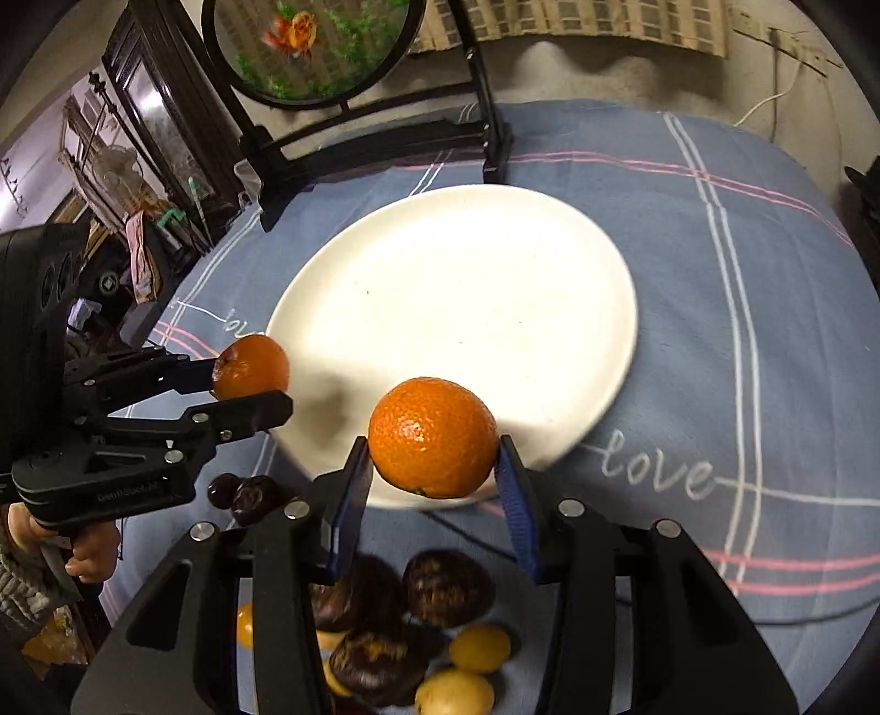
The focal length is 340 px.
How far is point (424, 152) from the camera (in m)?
0.359
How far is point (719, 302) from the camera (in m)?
0.164
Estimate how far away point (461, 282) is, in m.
0.244
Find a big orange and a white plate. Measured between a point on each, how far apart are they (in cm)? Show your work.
Big orange: at (432, 438), depth ≈ 9.8 cm
White plate: at (499, 291), depth ≈ 22.9 cm
Offset across the image ≈ 8.3 cm
Depth offset = 22.9 - 9.8 = 13.1 cm
Distance = √(offset across the image² + depth offset²) = √(8.3² + 13.1²) = 15.5 cm
